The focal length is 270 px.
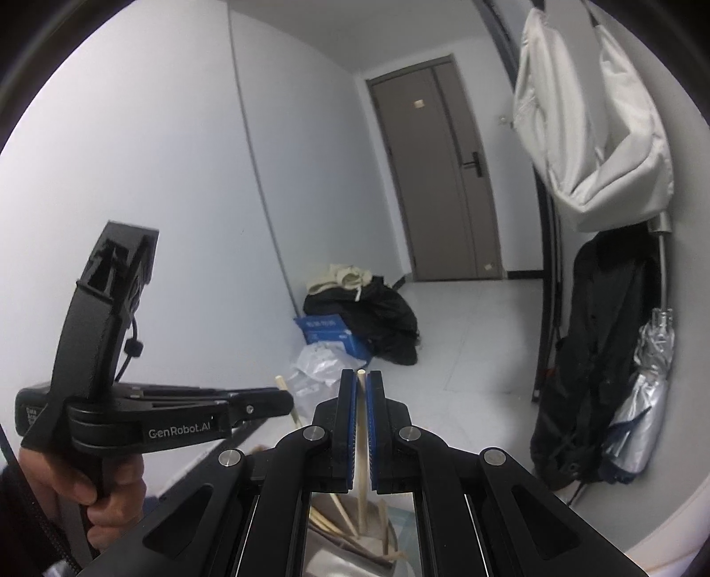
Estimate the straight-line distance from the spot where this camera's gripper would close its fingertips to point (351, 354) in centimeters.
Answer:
124.6

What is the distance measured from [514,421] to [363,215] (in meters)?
1.685

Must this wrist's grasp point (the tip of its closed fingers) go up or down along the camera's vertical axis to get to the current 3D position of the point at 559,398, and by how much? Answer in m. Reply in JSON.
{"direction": "down", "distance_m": 0.088}

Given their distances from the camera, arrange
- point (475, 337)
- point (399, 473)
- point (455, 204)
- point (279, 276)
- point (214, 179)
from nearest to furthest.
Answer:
1. point (399, 473)
2. point (214, 179)
3. point (279, 276)
4. point (475, 337)
5. point (455, 204)

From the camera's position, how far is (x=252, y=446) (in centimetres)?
102.2

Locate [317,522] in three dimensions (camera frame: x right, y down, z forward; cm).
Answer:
(-4.2, 20.0, 19.6)

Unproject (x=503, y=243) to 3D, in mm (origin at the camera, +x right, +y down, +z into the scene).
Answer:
(1173, -537, 2022)

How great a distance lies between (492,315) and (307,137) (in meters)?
1.631

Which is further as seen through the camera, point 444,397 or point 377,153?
point 377,153

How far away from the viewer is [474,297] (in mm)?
1945

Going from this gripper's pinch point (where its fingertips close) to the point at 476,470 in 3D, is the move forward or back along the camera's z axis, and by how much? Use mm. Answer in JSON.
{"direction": "back", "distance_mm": 65}

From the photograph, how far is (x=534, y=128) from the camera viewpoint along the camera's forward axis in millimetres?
219

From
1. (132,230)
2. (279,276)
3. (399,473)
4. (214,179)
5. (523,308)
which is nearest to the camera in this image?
(399,473)

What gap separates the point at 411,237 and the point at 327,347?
5.011 feet

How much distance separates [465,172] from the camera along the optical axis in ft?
6.304

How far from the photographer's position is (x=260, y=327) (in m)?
1.204

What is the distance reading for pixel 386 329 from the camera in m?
1.291

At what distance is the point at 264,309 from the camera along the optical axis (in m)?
1.225

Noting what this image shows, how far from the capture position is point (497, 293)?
191.1 cm

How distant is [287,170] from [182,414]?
149.7cm

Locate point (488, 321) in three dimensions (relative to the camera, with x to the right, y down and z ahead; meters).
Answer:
(0.782, 0.084, 1.576)

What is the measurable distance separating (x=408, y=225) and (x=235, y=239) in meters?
1.697

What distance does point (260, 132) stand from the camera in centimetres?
113.2

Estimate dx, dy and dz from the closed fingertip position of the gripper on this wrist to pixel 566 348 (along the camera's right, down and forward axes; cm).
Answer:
(26.2, 1.6, 15.1)

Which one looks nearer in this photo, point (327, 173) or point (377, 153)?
point (327, 173)

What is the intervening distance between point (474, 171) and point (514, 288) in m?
0.992

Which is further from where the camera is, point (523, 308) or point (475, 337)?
point (523, 308)
